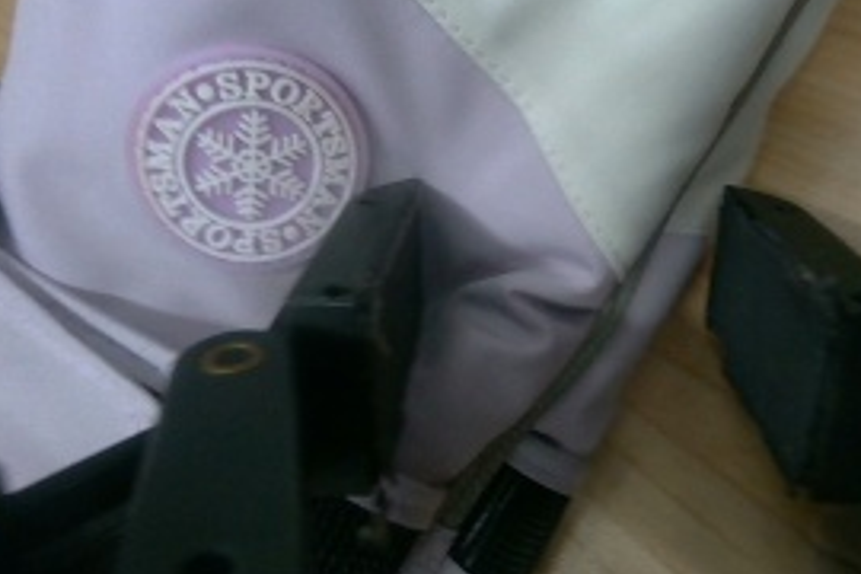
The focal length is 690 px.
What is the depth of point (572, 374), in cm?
9.5
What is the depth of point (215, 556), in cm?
4.8
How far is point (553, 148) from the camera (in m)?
0.095
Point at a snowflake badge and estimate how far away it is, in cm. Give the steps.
Location: (250, 141)
Edge pixels: (138, 159), (361, 159)
Span in pixels = 361 - 138 = 223 px
Real span ~ 3.3 cm
Distance from the camera = focal length * real span / span in pixels = 690 * 3.3 / 223 = 10.2 cm
